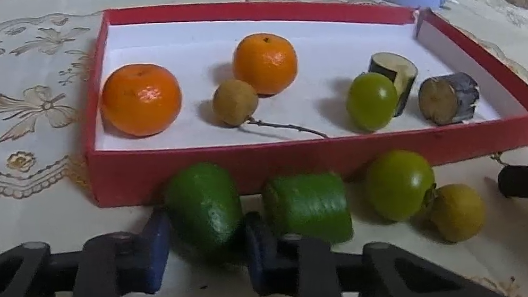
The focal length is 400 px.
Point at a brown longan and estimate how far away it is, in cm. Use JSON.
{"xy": [235, 102], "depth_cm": 22.5}
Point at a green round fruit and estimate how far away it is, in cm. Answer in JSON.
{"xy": [372, 101], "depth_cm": 22.3}
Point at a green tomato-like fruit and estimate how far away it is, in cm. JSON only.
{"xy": [401, 186], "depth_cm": 16.5}
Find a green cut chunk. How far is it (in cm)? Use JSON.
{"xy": [311, 209], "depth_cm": 14.2}
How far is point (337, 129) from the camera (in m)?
0.237
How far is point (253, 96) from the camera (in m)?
0.229
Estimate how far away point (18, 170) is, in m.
0.196
